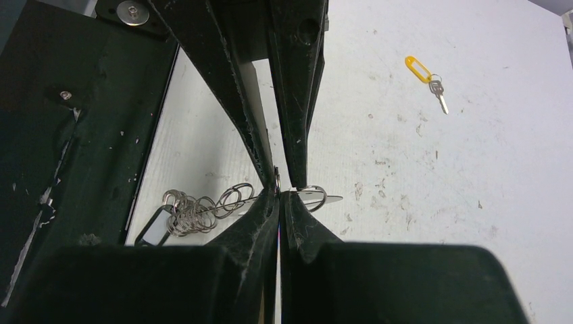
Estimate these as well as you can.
> Suppose the silver key seen at [436, 88] was the goal and the gripper had been traveling to the left as the camera sees it. Has it stopped short or overshot?
Options: overshot | stopped short
overshot
> The silver key seen at [436, 88] gets reached by a sideways scan starting at the image centre if the scan goes which way, left or right?
Options: left | right
right
> Swinging the camera to the left, is the yellow tag seen at [414, 65] lost from view later or earlier than the middle of the current shot?
Options: earlier | later
earlier
